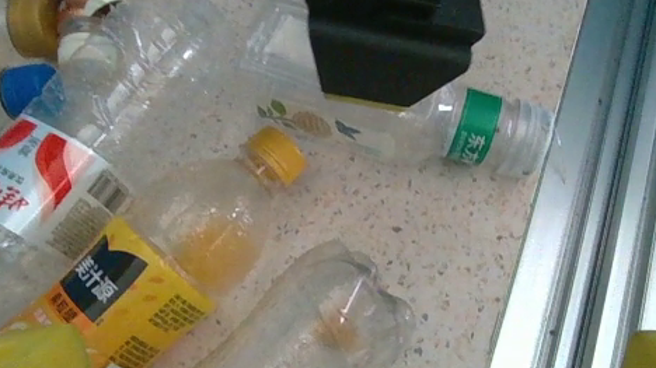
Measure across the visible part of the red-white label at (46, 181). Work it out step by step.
Real span: about 4.7 cm
Edges: (16, 232), (73, 139)
Span in pixels = sqrt((73 - 16)^2 + (232 - 139)^2) = 109 px
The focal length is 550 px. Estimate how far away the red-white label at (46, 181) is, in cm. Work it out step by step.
Distance from the camera = focal length * real span / span in pixels = 550 * 4.7 / 109 = 23.7 cm
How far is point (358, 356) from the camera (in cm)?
22.1
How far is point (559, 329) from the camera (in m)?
0.263
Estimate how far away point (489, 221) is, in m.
0.291
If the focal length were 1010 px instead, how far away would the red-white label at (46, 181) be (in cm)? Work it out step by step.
Distance from the camera = focal length * real span / span in pixels = 1010 * 4.7 / 109 = 43.6 cm
